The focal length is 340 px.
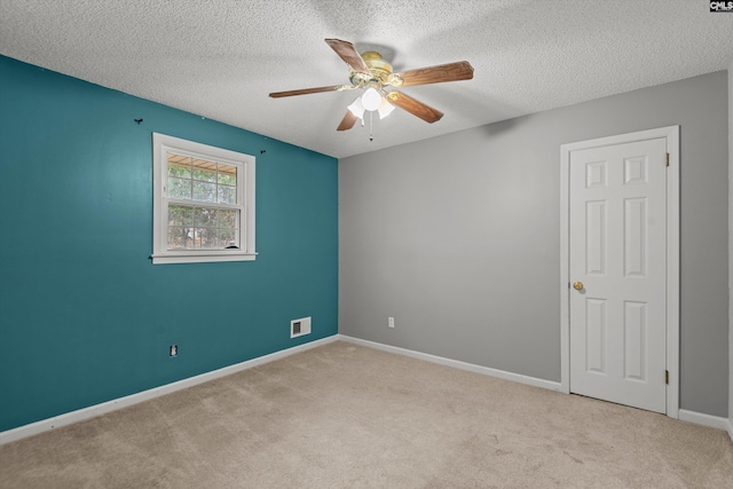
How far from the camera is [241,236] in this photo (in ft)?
12.1

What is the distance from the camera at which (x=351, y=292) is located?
15.5ft

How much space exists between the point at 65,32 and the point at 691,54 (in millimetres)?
3908

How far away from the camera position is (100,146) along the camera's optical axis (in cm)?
269

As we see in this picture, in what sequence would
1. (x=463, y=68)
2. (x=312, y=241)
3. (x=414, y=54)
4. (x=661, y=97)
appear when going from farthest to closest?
(x=312, y=241), (x=661, y=97), (x=414, y=54), (x=463, y=68)

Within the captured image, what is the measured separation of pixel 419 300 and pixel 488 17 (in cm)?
291

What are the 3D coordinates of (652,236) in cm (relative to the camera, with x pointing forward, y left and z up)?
(268, -224, 6)

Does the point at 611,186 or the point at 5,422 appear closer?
the point at 5,422

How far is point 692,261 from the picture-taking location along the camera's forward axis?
8.34 ft

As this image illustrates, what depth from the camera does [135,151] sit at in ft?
9.45

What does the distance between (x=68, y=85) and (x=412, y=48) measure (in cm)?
253

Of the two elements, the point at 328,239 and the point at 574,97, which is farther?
the point at 328,239

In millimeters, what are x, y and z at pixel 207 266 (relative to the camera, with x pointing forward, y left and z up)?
(3391, 1574, -216)

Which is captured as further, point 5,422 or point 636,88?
point 636,88

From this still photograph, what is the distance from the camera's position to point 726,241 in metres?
2.43

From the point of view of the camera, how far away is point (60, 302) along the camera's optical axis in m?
2.49

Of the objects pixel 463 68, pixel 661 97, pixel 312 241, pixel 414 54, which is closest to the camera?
pixel 463 68

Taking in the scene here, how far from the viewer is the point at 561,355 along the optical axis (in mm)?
3092

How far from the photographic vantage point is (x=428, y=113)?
8.48ft

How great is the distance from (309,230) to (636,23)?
354cm

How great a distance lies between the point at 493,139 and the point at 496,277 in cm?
142

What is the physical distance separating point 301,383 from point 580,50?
3439mm

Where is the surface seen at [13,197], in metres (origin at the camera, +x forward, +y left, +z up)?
(2.31, 2.39, 0.32)
